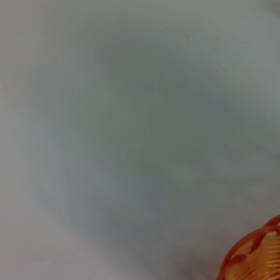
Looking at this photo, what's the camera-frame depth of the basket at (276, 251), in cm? 19.4 centimetres
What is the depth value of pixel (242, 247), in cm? 21.3 centimetres
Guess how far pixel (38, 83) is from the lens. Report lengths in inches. 10.1 inches
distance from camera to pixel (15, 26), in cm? 27.6 centimetres
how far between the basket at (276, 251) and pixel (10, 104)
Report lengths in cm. 19.3 centimetres
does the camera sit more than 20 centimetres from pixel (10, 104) yes
